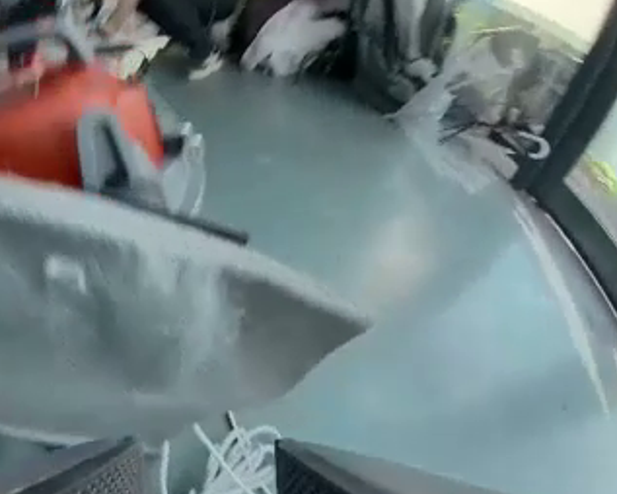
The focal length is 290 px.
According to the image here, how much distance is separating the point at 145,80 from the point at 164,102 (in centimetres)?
29.7

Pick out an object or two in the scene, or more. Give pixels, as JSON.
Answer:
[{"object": "bag", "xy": [53, 304]}]

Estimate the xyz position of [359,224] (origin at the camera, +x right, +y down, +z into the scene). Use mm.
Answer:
(130, -57, 786)

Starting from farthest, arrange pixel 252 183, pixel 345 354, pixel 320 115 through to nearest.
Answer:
pixel 320 115, pixel 252 183, pixel 345 354

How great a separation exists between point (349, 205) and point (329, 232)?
0.423 feet

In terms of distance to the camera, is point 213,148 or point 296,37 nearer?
point 213,148

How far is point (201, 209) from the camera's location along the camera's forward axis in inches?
27.00

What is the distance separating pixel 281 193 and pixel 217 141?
1.002ft

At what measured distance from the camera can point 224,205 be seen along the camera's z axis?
2.344ft

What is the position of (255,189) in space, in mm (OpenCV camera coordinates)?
(-134, -154, 779)

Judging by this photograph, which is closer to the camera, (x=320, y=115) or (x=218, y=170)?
(x=218, y=170)

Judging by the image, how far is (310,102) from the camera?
120.4 centimetres

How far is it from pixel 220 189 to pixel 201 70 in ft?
2.999

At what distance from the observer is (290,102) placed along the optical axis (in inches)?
46.11

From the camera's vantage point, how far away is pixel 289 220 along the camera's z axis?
2.403ft

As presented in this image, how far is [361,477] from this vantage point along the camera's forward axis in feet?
0.234

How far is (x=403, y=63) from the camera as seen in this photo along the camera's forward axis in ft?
3.878

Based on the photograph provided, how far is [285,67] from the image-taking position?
128.3 centimetres
